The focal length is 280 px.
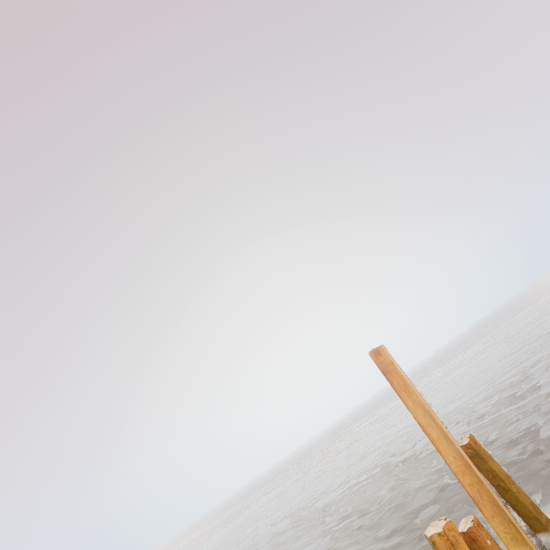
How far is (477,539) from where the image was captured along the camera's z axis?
454 centimetres

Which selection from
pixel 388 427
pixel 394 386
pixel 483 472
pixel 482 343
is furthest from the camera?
pixel 482 343

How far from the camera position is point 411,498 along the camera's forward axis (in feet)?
51.8

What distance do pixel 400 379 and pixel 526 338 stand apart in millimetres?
48782

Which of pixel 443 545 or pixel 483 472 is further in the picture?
pixel 483 472

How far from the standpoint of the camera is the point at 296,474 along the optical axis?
253 feet

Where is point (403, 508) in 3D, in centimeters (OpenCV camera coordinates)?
(716, 1300, 1532)

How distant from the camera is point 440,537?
372cm

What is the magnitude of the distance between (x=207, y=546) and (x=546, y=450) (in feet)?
239

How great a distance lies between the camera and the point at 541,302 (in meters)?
75.2

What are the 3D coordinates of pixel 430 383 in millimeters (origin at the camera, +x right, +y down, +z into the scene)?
(38002, 26486, 67000)

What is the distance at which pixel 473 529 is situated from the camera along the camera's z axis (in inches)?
179

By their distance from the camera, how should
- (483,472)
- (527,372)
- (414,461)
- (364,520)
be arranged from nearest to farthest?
(483,472) → (364,520) → (414,461) → (527,372)

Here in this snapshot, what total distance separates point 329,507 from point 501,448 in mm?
17566

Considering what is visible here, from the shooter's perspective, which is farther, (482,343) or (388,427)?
(482,343)

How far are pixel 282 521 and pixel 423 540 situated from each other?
93.8 feet

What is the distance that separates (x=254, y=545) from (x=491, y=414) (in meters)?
28.8

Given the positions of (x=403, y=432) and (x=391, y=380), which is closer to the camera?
(x=391, y=380)

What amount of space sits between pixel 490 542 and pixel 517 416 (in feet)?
55.9

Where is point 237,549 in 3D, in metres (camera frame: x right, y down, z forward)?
(-4.69, 34.41, 34.47)

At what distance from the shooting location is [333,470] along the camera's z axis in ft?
139

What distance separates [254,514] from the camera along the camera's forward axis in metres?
55.7

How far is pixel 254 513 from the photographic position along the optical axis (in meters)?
57.0
